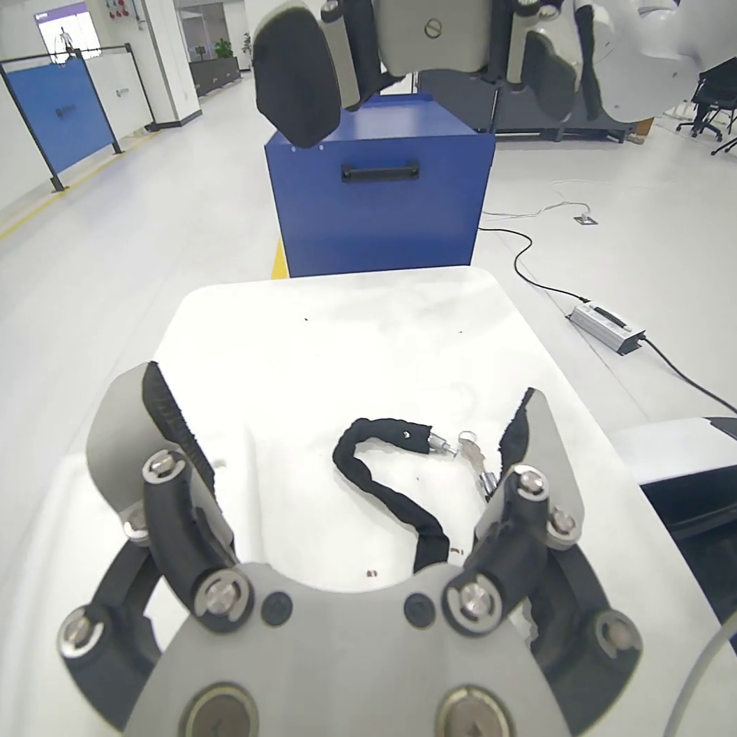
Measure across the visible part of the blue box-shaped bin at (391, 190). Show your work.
Physical span ≈ 39.8 cm
Edge pixels: (274, 190), (488, 175)
Span in pixels = √((488 − 274)² + (190 − 175)²) = 215 px
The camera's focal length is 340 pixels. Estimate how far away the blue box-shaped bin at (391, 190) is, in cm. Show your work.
Depth = focal length × physical span / span in pixels = 340 × 39.8 / 215 = 62.9 cm
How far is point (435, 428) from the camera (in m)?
0.40
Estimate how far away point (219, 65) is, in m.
5.59
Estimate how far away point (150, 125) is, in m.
4.94
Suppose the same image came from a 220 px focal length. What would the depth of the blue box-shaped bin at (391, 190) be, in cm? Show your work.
Depth = focal length × physical span / span in pixels = 220 × 39.8 / 215 = 40.7 cm
